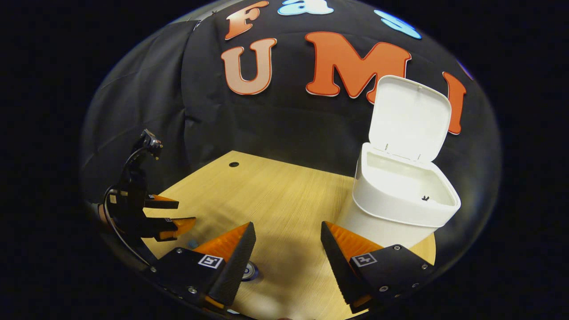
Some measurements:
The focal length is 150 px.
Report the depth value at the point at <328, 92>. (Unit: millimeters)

428

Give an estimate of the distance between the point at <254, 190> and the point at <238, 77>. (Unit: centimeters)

58.3

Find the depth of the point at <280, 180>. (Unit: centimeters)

56.1

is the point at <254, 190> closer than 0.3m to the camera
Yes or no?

no

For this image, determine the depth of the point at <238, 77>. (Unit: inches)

20.8

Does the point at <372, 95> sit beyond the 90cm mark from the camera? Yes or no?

no

